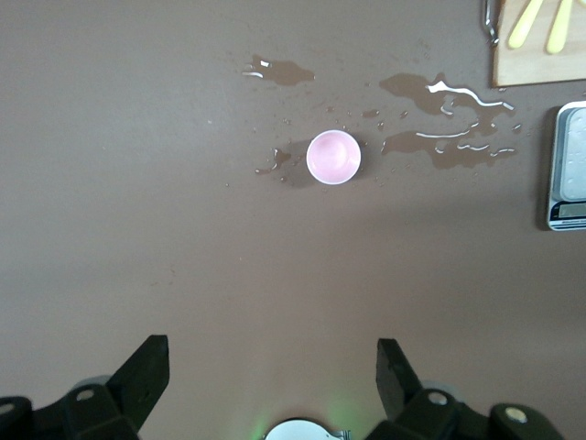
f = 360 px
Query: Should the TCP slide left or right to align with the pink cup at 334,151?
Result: right
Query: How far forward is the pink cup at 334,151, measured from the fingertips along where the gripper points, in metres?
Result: about 0.412 metres
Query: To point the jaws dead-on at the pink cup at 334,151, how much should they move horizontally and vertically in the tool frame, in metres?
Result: right by 0.071 metres and up by 0.141 metres
